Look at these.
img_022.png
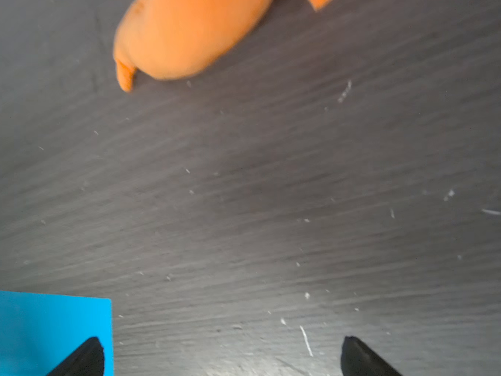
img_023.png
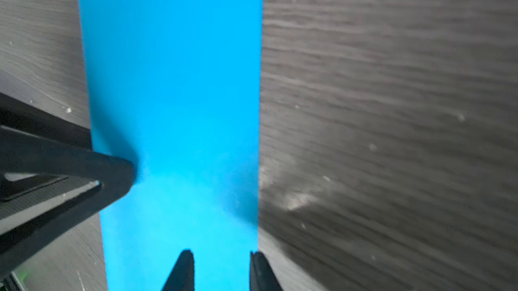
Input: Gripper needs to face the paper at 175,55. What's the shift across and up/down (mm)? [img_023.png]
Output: 19 millimetres left, 56 millimetres up.
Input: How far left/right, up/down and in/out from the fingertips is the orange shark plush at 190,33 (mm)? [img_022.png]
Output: 16 millimetres left, 105 millimetres up, 91 millimetres forward.
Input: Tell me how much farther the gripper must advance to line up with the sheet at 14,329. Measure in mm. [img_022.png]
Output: 103 millimetres.
